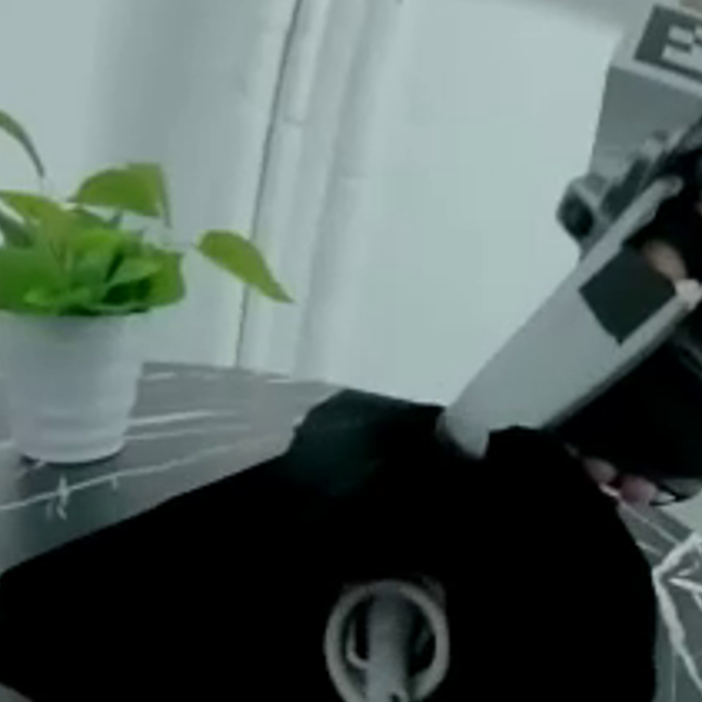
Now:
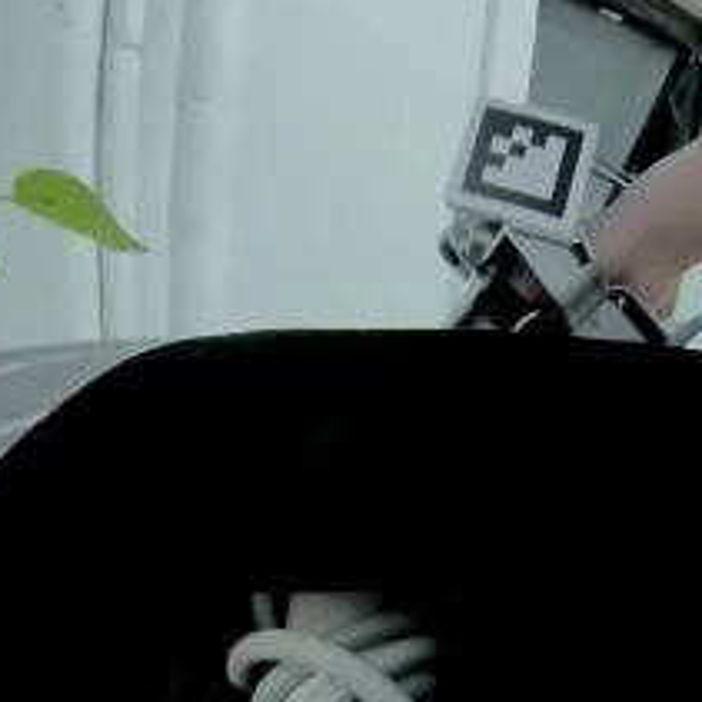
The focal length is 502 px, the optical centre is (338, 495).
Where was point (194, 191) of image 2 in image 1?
[334, 254]
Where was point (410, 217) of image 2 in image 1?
[527, 299]
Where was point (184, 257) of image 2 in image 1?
[319, 310]
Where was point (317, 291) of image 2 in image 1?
[432, 356]
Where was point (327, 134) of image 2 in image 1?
[459, 216]
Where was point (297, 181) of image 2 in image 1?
[427, 255]
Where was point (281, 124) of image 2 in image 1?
[418, 203]
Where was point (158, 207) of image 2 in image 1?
[301, 265]
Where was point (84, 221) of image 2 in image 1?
[248, 272]
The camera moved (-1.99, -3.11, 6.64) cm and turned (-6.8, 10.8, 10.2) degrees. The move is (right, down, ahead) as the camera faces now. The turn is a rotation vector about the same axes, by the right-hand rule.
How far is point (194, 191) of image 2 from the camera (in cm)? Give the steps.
Match in image 1: (334, 254)
Lens distortion: too large to triangulate
Depth ≈ 62.8 cm
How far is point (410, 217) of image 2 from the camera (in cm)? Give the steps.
Match in image 1: (527, 299)
Lens distortion: too large to triangulate
Depth ≈ 92.9 cm
